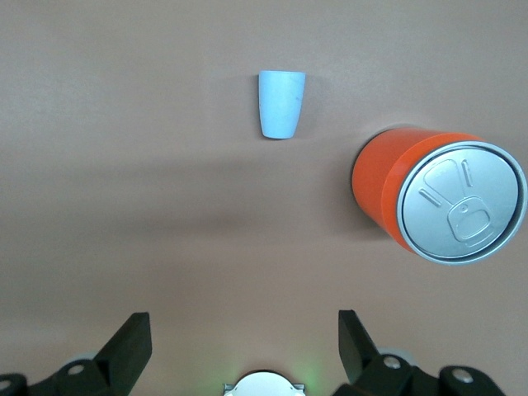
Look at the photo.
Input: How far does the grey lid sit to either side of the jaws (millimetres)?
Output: right by 262
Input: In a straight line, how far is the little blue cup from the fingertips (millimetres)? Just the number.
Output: 406
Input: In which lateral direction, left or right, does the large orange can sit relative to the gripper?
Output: right
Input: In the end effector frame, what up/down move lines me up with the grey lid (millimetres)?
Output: up by 33
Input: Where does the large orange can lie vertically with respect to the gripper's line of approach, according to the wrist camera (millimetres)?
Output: up by 42
